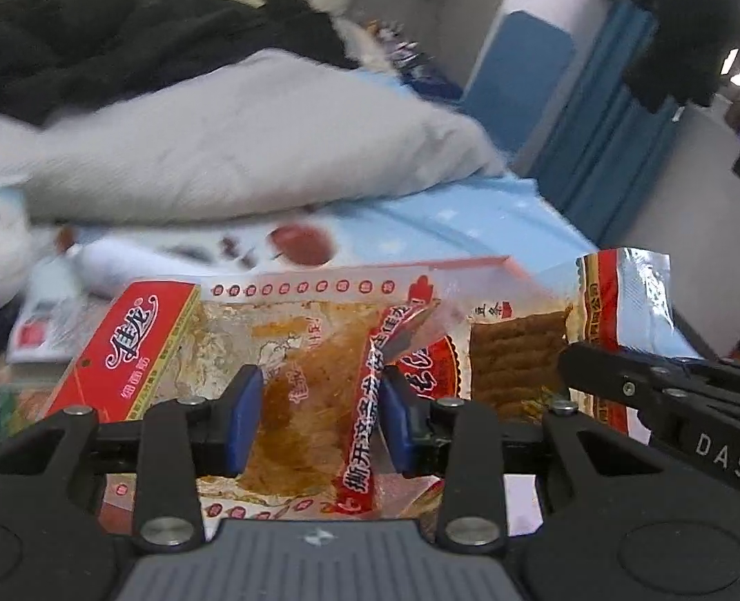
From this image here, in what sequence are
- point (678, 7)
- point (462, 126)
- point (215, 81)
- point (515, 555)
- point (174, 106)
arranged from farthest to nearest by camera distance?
1. point (678, 7)
2. point (462, 126)
3. point (215, 81)
4. point (174, 106)
5. point (515, 555)

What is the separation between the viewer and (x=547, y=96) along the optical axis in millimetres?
1720

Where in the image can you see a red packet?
(252, 348)

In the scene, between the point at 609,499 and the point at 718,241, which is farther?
the point at 718,241

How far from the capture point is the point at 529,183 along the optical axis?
112.8 cm

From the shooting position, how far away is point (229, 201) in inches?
24.76

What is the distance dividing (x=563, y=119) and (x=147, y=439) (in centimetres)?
275.0

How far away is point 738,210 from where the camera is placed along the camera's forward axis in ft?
6.072

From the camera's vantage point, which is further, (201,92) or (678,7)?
(678,7)

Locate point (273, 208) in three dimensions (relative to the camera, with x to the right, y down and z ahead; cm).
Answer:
(-13.0, -12.5, 68.2)

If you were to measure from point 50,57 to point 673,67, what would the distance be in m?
1.602

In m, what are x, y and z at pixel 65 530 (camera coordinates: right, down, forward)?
(-0.039, 0.031, 0.054)

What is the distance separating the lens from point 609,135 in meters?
2.251

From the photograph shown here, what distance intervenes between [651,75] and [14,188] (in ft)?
5.430

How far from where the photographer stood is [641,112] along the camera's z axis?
207.3 centimetres

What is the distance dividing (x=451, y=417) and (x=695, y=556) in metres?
0.063

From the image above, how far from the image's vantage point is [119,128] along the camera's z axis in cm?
59.5

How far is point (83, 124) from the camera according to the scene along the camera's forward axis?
57.8 cm
